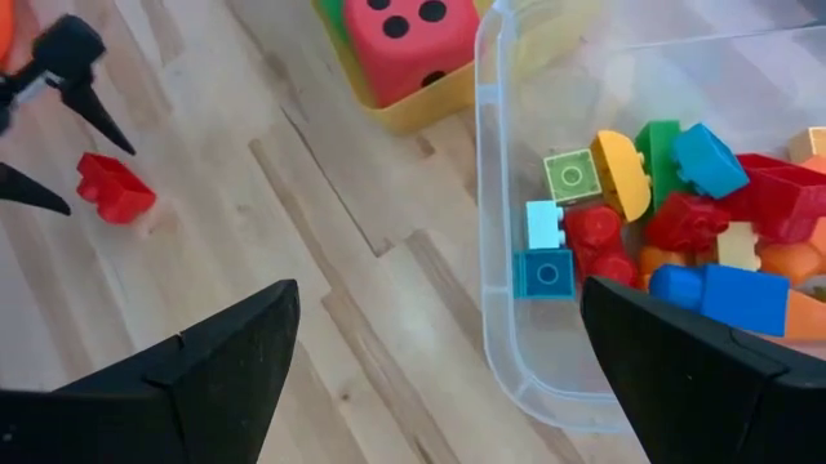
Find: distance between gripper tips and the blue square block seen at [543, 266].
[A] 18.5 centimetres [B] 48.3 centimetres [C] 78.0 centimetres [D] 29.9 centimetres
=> A
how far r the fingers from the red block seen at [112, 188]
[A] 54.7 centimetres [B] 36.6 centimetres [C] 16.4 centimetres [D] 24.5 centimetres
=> B
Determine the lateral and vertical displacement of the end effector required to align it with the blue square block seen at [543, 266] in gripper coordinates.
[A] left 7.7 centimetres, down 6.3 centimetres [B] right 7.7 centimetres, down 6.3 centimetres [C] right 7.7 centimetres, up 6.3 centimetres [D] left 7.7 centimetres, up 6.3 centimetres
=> B
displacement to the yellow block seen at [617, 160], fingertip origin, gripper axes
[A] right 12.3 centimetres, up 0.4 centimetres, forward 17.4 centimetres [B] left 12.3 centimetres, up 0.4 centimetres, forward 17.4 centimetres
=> A
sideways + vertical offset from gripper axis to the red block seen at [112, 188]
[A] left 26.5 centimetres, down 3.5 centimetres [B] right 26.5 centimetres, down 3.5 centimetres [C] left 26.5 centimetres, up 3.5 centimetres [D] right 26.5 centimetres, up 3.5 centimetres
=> A
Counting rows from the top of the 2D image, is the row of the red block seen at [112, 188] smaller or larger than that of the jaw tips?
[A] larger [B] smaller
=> B
